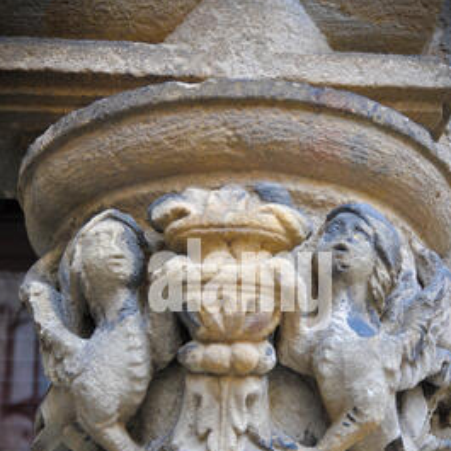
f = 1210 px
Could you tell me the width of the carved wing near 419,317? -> 2.3 inches
